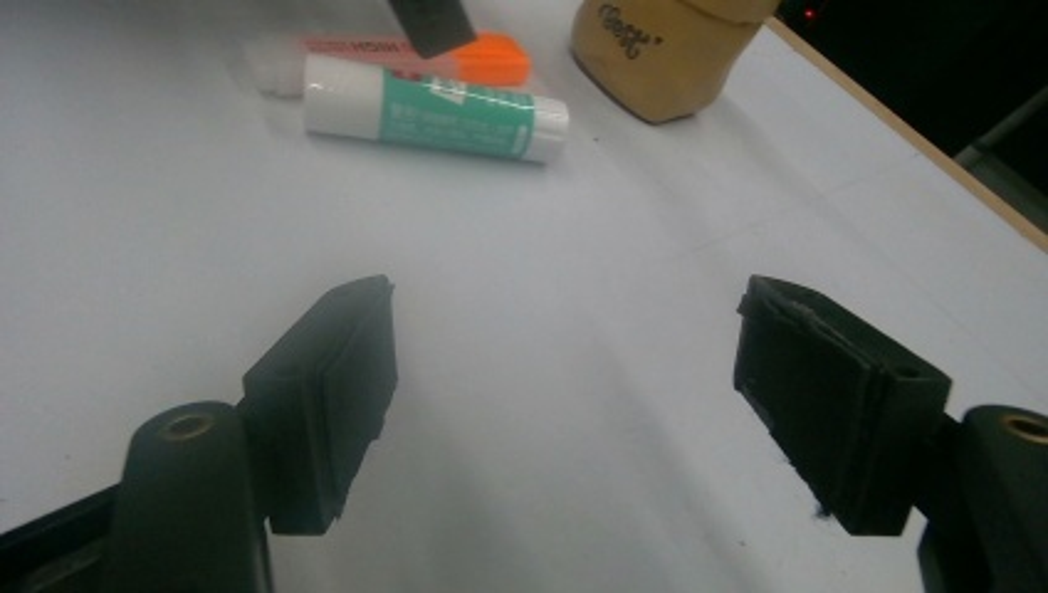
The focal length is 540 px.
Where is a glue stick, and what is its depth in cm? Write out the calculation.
Location: (369, 102)
Endpoints: (304, 91), (566, 127)
Size in pixels = √((566 - 304)² + (127 - 91)²) = 264 px
True size ≈ 9.5 cm
Depth = focal length × true size / size in pixels = 540 × 9.5 / 264 = 19.4 cm
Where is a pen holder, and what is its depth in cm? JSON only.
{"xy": [656, 48], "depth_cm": 24.7}
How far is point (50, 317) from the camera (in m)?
0.131
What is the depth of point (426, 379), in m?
0.153
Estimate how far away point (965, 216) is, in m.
0.332
